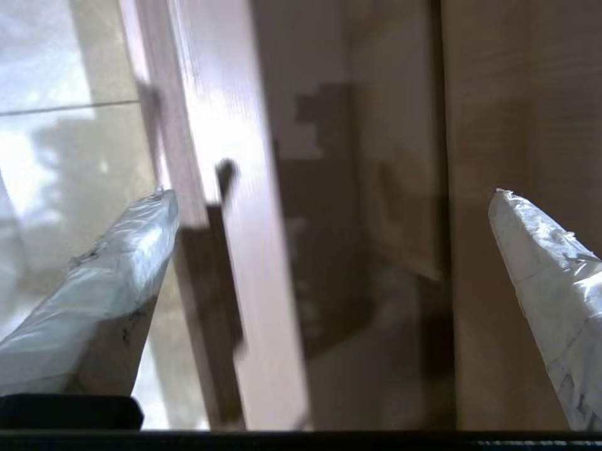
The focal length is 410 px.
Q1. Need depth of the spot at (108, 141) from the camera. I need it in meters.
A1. 0.562 meters

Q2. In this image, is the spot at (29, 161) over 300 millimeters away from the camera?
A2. yes

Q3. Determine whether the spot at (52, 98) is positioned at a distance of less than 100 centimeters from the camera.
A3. yes

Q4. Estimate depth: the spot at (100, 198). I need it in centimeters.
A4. 57.0 centimeters

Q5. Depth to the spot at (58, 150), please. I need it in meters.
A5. 0.542 meters

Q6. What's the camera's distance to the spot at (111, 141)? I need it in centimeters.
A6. 56.4 centimeters

